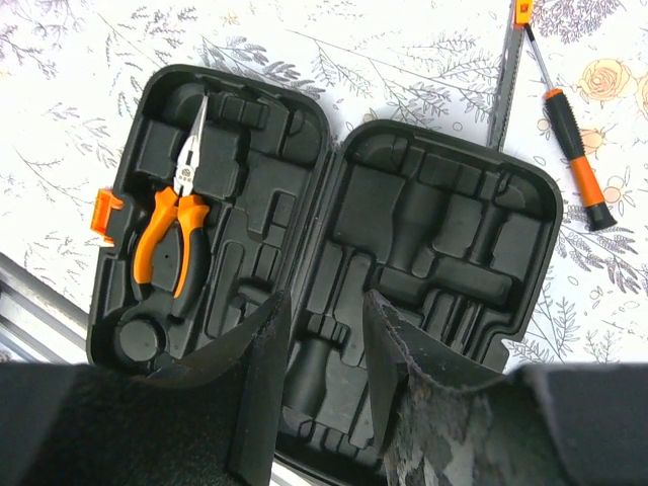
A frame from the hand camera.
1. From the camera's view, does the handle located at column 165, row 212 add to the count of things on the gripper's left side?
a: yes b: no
a
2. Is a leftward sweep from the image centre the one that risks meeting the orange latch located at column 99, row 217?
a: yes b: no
a
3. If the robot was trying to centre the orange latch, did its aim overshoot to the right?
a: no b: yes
b
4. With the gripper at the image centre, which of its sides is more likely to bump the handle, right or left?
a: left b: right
a
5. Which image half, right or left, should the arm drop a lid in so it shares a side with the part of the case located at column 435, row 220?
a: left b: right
b
